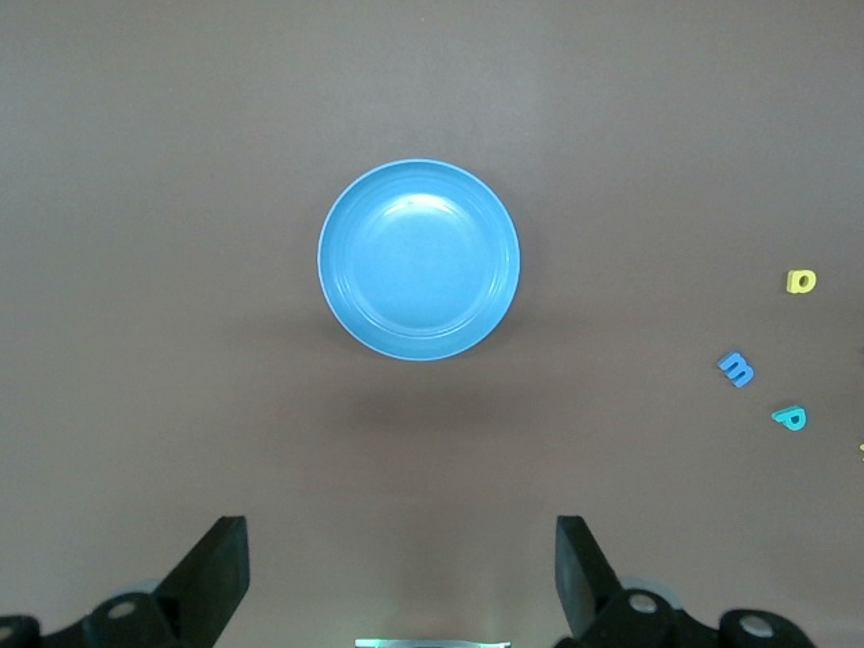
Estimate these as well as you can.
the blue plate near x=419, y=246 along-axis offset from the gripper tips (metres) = 0.38
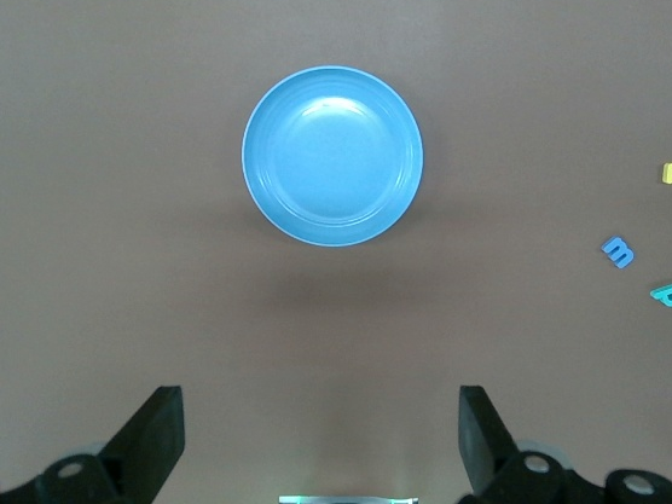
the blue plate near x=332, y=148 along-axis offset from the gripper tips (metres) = 0.38
